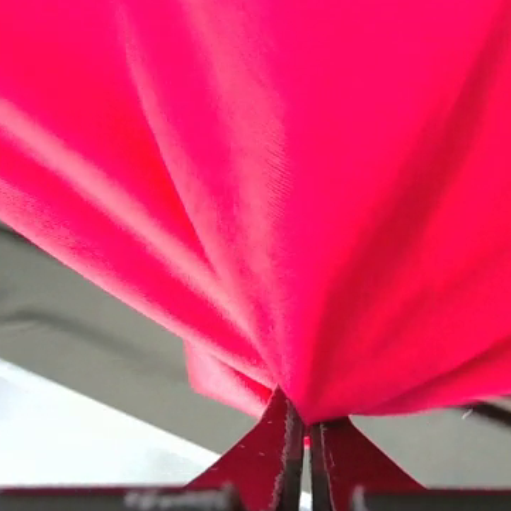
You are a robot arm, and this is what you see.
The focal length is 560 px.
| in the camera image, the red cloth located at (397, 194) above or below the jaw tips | Above |
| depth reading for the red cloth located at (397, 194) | 15.7 cm |
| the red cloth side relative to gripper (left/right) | Right |
